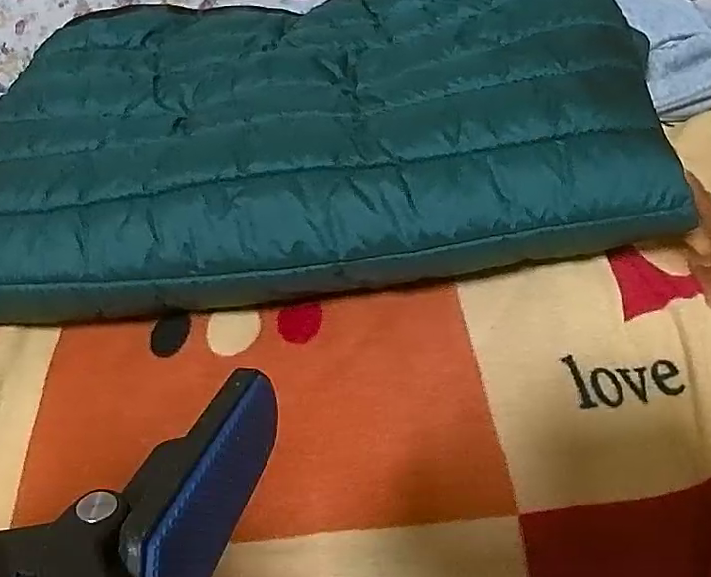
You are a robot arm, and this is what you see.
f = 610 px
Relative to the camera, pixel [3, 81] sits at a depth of 20.4 inches.
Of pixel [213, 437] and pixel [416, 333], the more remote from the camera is pixel [416, 333].
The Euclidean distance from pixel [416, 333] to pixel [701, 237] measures 6.0 inches.
